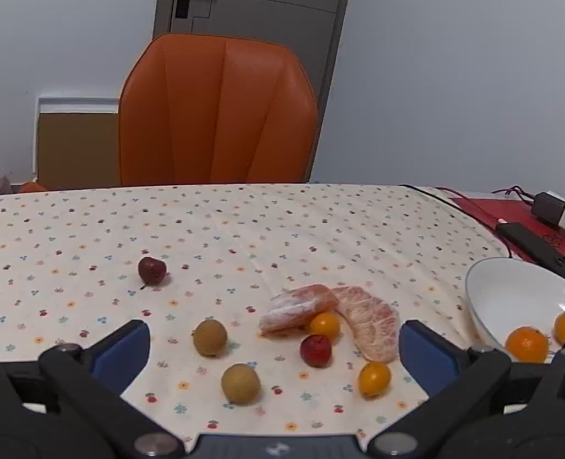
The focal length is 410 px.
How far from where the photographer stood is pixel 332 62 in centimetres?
193.7

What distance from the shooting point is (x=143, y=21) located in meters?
1.535

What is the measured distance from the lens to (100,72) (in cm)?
157.8

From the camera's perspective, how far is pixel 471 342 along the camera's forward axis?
1.150ft

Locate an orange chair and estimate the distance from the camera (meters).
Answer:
(218,113), 0.998 meters

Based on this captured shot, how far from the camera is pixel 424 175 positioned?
4.586 ft

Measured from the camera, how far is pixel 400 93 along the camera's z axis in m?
1.494

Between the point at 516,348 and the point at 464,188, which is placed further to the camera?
the point at 464,188

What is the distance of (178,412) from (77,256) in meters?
0.199

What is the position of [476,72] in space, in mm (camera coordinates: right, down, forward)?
(616, -496, 1123)

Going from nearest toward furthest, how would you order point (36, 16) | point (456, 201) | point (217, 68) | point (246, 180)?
point (456, 201) → point (217, 68) → point (246, 180) → point (36, 16)

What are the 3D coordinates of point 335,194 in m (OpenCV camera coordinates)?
(0.078, -0.051, 0.593)

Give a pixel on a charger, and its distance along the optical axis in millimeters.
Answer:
(563,208), 623 millimeters

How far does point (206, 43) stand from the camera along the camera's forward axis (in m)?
0.954

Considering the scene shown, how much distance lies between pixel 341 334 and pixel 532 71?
3.353 feet

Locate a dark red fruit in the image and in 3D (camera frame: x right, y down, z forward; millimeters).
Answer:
[151, 269], at (-114, 35, 343)

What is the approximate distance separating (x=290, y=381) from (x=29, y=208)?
0.358 meters

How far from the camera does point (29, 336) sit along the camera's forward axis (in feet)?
0.873

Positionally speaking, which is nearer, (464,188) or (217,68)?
(217,68)

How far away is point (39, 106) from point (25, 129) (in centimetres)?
14.4
